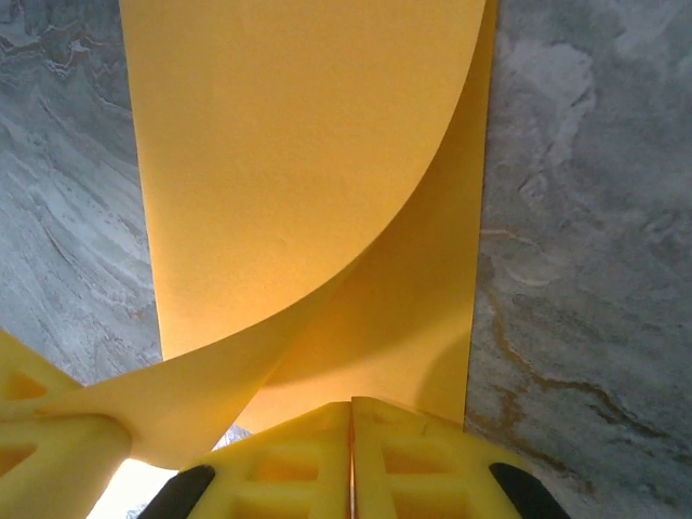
Measured from the camera, pixel [111, 77] is 128 millimetres away.
The range from the camera to pixel [38, 390] is 70 millimetres.
Along the camera's viewing axis, pixel [92, 435] is 69 millimetres out.
Looking through the camera, pixel [506, 222] is about 71 millimetres away.
